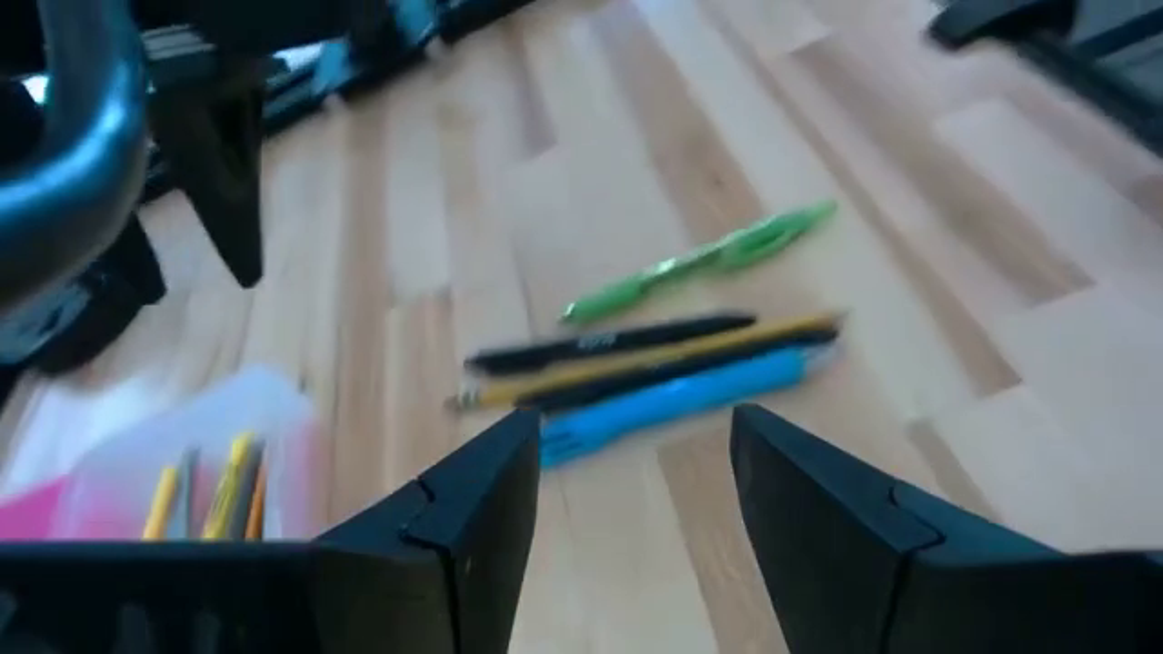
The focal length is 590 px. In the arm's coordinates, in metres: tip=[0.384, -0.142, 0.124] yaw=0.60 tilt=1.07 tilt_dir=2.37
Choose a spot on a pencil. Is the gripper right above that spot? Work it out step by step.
Pencil: at (498, 393)
Spot straight below the gripper: (741, 610)
Error right in the picture ≈ -0.098 m
Error up in the picture ≈ 0.106 m
Picture right, in the arm's axes = (cos(yaw), sin(yaw)) = (cos(0.60), sin(0.60)) = (0.825, 0.565)
Picture up, in the arm's axes = (-sin(yaw), cos(yaw)) = (-0.565, 0.825)
Move = error right * picture right + error up * picture up = -0.098 * (0.825, 0.565) + 0.106 * (-0.565, 0.825) = (-0.141, 0.032) m
Goal = tip + move = (0.384, -0.142) + (-0.141, 0.032) = (0.243, -0.110) m
Length of the move = sqrt((-0.141)^2 + 0.032^2) = 0.145 m
Lined up (within 0.02 m)? 0.145 >= 0.02, so no
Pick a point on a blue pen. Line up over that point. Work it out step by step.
Blue pen: at (713, 389)
Spot straight below the gripper: (741, 610)
Error right in the picture ≈ 0.004 m
Error up in the picture ≈ 0.082 m
Picture right, in the arm's axes = (cos(yaw), sin(yaw)) = (cos(0.60), sin(0.60)) = (0.825, 0.565)
Picture up, in the arm's axes = (-sin(yaw), cos(yaw)) = (-0.565, 0.825)
Move = error right * picture right + error up * picture up = 0.004 * (0.825, 0.565) + 0.082 * (-0.565, 0.825) = (-0.043, 0.070) m
Goal = tip + move = (0.384, -0.142) + (-0.043, 0.070) = (0.341, -0.072) m
Length of the move = sqrt((-0.043)^2 + 0.070^2) = 0.082 m
Lined up to begin with (within 0.02 m)? 0.082 >= 0.02, so no
